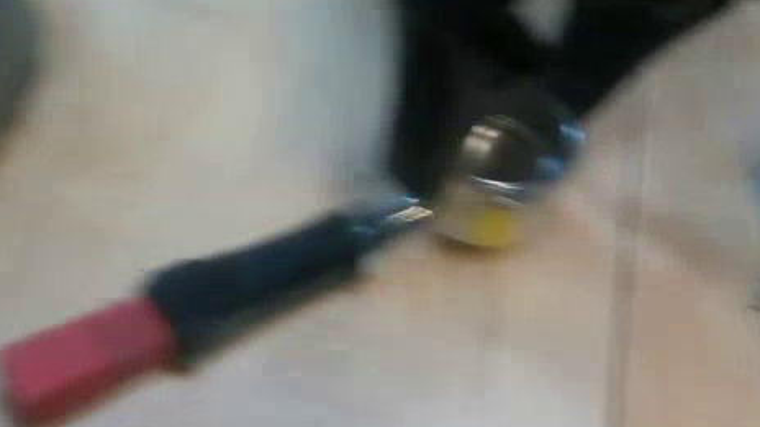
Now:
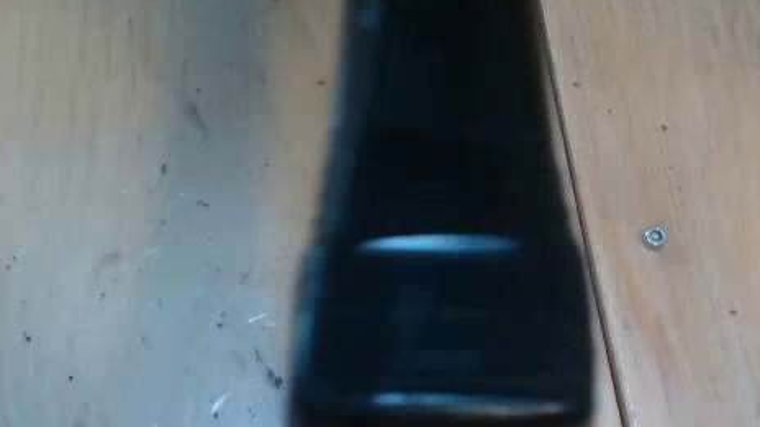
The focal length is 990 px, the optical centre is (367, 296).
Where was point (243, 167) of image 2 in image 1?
[386, 337]
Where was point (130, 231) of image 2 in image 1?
[294, 353]
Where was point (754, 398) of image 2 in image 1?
out of view
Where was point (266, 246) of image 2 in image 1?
[385, 394]
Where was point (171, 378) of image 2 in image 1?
out of view
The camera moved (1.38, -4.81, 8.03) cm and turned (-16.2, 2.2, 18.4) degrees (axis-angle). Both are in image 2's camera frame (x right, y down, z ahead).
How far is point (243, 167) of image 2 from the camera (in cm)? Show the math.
Match in image 1: (386, 337)
Lens distortion: small
Without the rotation = (386, 337) rotated by (16.2, -2.2, -18.4) degrees = (315, 55)
Shift in y = 55 - 167 = -112 px
Pixels from centre = 55 - 296 = -241 px
Depth = (focal length · move down - pixels from centre · move ahead) / shift = (990 · (-4.81) - (-241) · 8.03) / (-112) = (-4761.9 - (-1935.23)) / (-112) = -2826.67 / (-112) = 25.2 cm
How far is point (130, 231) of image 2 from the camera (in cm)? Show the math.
Match in image 1: (294, 353)
Lens distortion: small
Without the rotation = (294, 353) rotated by (16.2, -2.2, -18.4) degrees = (231, 101)
Shift in y = 101 - 231 = -130 px
Pixels from centre = 101 - 296 = -195 px
Depth = (focal length · move down - pixels from centre · move ahead) / shift = (990 · (-4.81) - (-195) · 8.03) / (-130) = (-4761.9 - (-1565.85)) / (-130) = -3196.05 / (-130) = 24.6 cm
